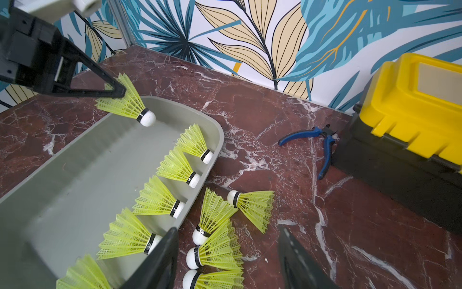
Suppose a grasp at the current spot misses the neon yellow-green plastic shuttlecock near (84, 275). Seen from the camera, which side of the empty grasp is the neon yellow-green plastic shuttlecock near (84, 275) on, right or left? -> left
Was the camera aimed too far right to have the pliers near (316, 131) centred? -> no
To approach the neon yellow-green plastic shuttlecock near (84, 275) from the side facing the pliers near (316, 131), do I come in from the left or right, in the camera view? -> right
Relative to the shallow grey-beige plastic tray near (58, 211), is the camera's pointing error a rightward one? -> yes
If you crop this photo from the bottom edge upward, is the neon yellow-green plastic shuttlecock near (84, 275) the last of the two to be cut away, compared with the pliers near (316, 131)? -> no
